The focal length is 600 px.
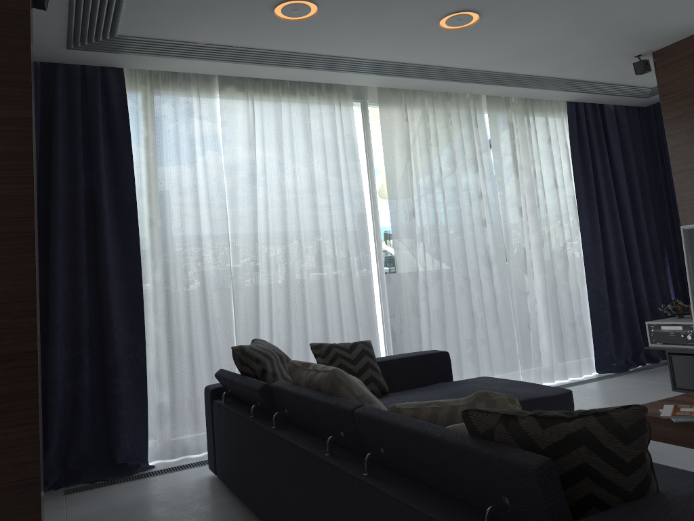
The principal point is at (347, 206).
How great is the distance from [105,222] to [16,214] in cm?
167

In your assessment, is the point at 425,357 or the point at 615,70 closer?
the point at 425,357

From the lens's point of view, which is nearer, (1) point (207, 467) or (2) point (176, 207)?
(1) point (207, 467)

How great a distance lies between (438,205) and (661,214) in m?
2.70

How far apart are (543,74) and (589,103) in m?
1.30

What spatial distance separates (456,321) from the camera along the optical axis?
15.8ft

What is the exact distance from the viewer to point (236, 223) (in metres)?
4.22

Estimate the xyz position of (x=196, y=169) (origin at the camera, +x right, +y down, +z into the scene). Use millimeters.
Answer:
(-1038, -260, 4121)

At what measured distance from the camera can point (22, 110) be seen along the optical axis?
2194mm

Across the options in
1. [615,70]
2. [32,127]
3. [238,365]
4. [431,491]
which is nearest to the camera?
[431,491]

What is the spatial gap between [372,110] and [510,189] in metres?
1.43

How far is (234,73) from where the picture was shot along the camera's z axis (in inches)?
167

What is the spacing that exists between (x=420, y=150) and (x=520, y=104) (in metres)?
1.22

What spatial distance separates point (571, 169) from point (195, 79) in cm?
358

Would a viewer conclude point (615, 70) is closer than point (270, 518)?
No

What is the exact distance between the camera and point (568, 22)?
3885 mm

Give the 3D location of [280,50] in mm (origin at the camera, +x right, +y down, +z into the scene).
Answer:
(-432, -1022, 3912)

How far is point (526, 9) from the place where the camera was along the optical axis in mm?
3636

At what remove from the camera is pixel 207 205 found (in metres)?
4.14

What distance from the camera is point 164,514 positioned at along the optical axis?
2.85 meters

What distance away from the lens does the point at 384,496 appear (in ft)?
5.22

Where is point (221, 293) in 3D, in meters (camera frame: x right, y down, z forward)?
(-0.86, 0.59, 4.10)

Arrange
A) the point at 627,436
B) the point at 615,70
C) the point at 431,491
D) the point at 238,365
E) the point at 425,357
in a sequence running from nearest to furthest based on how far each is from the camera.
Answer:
the point at 627,436, the point at 431,491, the point at 238,365, the point at 425,357, the point at 615,70
